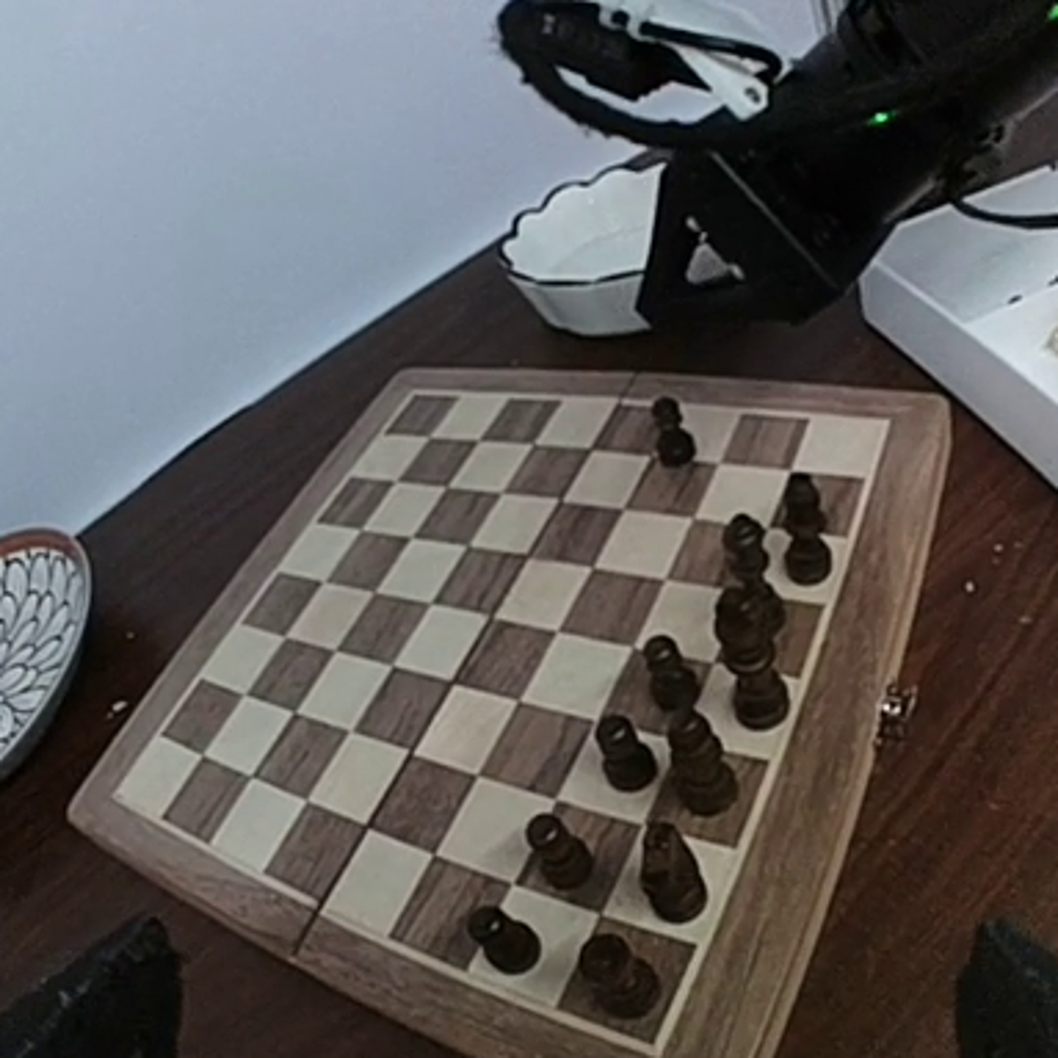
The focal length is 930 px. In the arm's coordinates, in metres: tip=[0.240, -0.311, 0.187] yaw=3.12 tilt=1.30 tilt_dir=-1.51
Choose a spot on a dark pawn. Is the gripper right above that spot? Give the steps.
Dark pawn: pixel (509, 943)
Where the gripper would land: below the image
Error right in the image: about -0.055 m
Error up in the image: about 0.064 m
Image right, in the arm's axes = (cos(yaw), sin(yaw)) = (cos(3.12), sin(3.12)) = (-1.000, 0.022)
Image up, in the arm's axes = (-sin(yaw), cos(yaw)) = (-0.022, -1.000)
Move = error right * image right + error up * image up = -0.055 * (-1.000, 0.022) + 0.064 * (-0.022, -1.000) = (0.054, -0.065) m
Target = tip + move = (0.240, -0.311) + (0.054, -0.065) = (0.294, -0.376) m
Length of the move = sqrt(0.054^2 + (-0.065)^2) = 0.085 m
Lined up (within 0.02 m)? 0.085 >= 0.02, so no
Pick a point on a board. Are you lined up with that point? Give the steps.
Board: pixel (330, 777)
Where the gripper would land: below the image
Error right in the image: about -0.130 m
Error up in the image: about 0.137 m
Image right, in the arm's axes = (cos(yaw), sin(yaw)) = (cos(3.12), sin(3.12)) = (-1.000, 0.022)
Image up, in the arm's axes = (-sin(yaw), cos(yaw)) = (-0.022, -1.000)
Move = error right * image right + error up * image up = -0.130 * (-1.000, 0.022) + 0.137 * (-0.022, -1.000) = (0.127, -0.140) m
Target = tip + move = (0.240, -0.311) + (0.127, -0.140) = (0.367, -0.451) m
Length of the move = sqrt(0.127^2 + (-0.140)^2) = 0.189 m
Lined up (within 0.02 m)? 0.189 >= 0.02, so no
